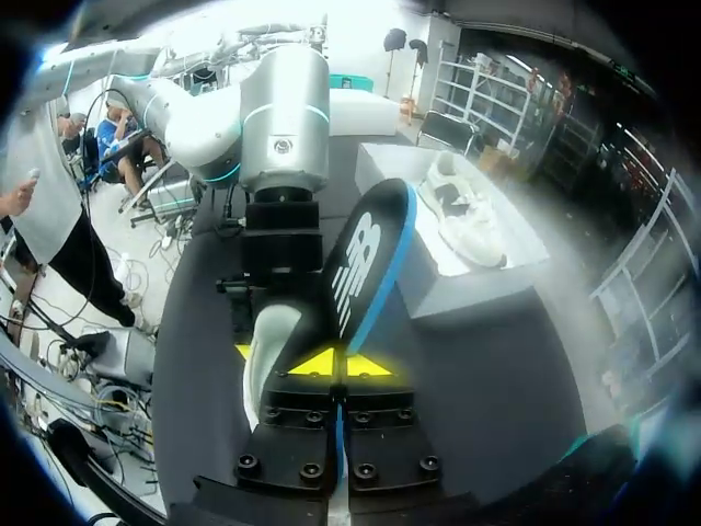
- camera range to point column 432, row 128: 1221mm.
- lens-to-point column 255, row 306 distance: 202mm.
- nearest pick (point column 516, row 242, point column 347, row 390): Point column 347, row 390.
- measured distance point column 516, row 242 to point column 296, row 69: 476mm.
- point column 296, row 69 camera distance: 173mm.
- point column 285, row 175 camera distance: 195mm.
